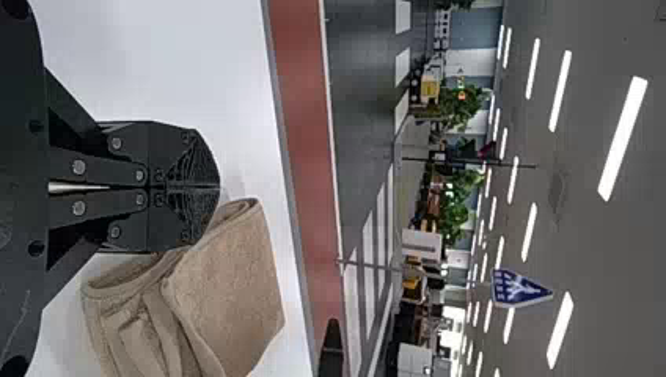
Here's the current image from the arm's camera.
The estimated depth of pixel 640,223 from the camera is 301.8 centimetres.
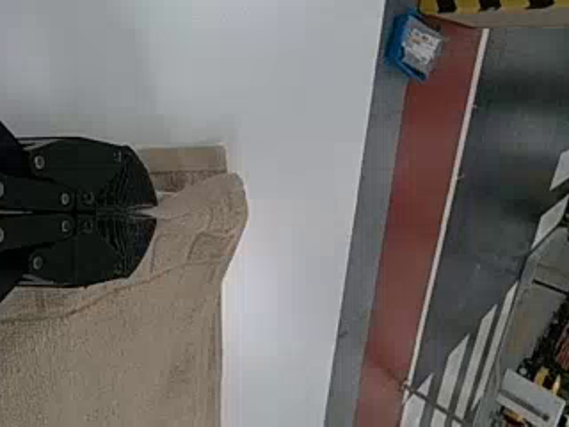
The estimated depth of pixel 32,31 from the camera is 19.3 centimetres.
